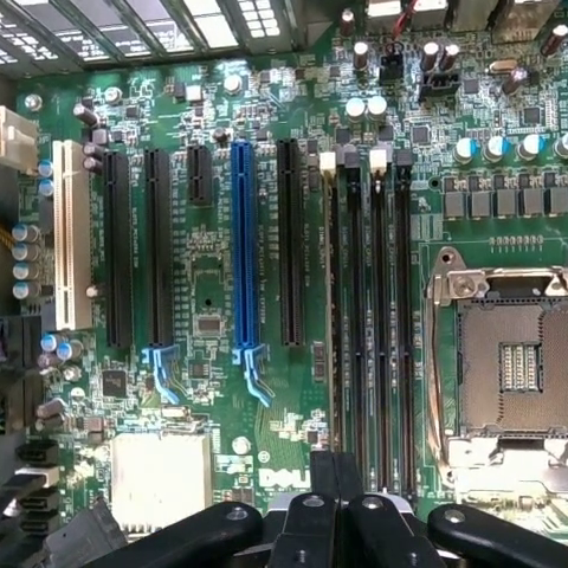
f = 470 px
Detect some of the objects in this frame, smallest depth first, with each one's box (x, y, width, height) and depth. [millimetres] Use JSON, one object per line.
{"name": "cylindrical capacitor", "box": [502, 66, 27, 30], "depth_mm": 186}
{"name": "cylindrical capacitor", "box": [517, 134, 27, 27], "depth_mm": 188}
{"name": "cylindrical capacitor", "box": [439, 44, 21, 27], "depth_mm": 189}
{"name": "cylindrical capacitor", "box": [420, 41, 20, 31], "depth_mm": 190}
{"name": "cylindrical capacitor", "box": [483, 136, 27, 26], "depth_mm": 190}
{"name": "cylindrical capacitor", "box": [453, 137, 24, 27], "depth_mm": 192}
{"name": "cylindrical capacitor", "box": [354, 41, 15, 30], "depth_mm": 194}
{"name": "cylindrical capacitor", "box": [367, 96, 21, 27], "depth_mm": 197}
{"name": "cylindrical capacitor", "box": [340, 8, 15, 29], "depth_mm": 198}
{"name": "black PCIe slot", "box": [277, 138, 28, 209], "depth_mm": 203}
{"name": "black RAM slot", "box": [187, 146, 26, 60], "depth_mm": 206}
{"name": "white PCI slot", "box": [52, 140, 41, 190], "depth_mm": 209}
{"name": "cylindrical capacitor", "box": [73, 103, 26, 24], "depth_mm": 213}
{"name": "black PCIe slot", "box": [144, 149, 30, 198], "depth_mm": 213}
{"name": "black RAM slot", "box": [103, 151, 31, 198], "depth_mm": 215}

